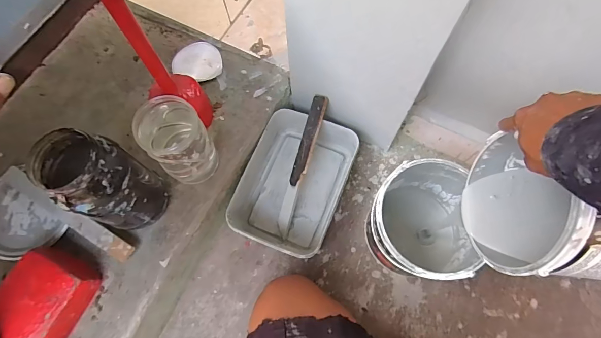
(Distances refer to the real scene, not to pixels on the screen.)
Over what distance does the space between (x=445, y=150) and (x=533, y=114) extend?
37.8cm

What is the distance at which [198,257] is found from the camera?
2.250 ft

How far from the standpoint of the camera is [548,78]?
1.617ft

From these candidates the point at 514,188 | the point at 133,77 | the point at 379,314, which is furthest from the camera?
the point at 133,77

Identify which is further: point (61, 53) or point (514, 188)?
point (61, 53)

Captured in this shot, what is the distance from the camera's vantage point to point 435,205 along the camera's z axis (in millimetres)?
706

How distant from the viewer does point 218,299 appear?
68.5 centimetres

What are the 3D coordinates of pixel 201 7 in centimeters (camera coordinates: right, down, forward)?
(-23.1, -37.5, 79.5)

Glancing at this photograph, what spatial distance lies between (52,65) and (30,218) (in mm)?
366

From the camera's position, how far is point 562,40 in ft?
1.427

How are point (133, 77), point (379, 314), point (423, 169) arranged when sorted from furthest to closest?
1. point (133, 77)
2. point (379, 314)
3. point (423, 169)

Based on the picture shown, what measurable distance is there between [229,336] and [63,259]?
0.322 m

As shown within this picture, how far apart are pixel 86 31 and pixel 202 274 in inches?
24.71

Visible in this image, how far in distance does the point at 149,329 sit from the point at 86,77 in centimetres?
54.4

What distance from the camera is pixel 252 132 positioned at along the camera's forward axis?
683 millimetres

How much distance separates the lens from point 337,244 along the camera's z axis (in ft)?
2.303

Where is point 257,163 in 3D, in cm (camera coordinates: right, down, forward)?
(-9.6, -1.2, 76.4)

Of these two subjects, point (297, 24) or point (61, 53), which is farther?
point (61, 53)

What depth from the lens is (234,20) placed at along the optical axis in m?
0.774

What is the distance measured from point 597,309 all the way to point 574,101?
0.524 meters

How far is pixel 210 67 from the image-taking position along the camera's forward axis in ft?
2.432

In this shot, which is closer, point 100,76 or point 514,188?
point 514,188

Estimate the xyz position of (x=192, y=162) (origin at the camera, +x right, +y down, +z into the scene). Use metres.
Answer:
(-0.177, -0.010, 0.557)
